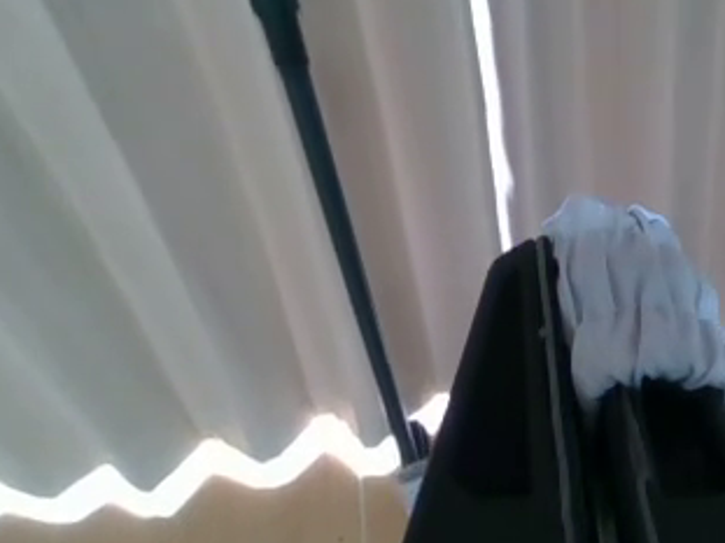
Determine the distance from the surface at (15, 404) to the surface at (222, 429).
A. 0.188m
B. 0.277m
B
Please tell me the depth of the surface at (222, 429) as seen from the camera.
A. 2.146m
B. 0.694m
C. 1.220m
C
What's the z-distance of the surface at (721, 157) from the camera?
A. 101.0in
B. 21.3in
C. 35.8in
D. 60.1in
C
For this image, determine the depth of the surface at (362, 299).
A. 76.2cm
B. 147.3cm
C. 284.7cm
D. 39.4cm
A
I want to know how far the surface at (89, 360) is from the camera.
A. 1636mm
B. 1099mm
B
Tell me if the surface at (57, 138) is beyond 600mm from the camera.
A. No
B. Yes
B
